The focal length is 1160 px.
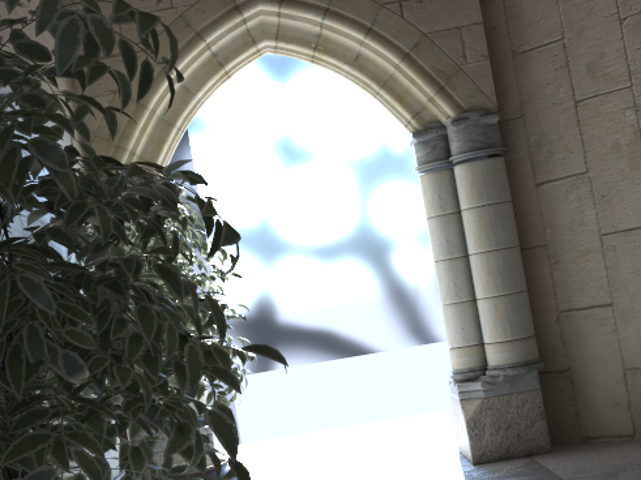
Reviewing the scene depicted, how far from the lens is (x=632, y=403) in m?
5.80

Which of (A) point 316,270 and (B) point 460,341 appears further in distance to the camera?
(A) point 316,270

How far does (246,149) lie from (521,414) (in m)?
2.91

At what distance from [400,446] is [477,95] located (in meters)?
2.29

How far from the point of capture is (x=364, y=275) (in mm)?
7788

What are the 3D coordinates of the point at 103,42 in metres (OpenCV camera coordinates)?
(-0.27, -0.25, 1.46)

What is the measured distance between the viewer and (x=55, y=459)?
1361 millimetres

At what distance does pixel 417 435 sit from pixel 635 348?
83.5 inches

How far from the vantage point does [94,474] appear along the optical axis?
137 cm

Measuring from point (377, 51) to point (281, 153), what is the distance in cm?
190

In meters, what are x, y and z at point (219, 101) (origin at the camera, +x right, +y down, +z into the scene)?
(-0.68, -0.94, 7.86)

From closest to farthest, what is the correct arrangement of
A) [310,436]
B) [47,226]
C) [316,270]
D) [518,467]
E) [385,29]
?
1. [47,226]
2. [518,467]
3. [385,29]
4. [316,270]
5. [310,436]

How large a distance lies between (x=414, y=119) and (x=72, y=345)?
4.75 m

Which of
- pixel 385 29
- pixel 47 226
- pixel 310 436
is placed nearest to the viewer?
pixel 47 226

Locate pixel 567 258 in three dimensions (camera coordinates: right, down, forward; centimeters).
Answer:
(126, 10, 600)

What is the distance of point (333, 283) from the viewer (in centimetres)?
778

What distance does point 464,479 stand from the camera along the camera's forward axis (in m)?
5.45

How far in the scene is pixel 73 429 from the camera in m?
1.43

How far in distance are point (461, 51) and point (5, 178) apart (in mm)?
4825

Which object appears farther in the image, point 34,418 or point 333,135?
point 333,135

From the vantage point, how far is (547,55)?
6006mm

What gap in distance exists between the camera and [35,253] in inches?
59.5

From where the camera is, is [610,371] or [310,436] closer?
[610,371]
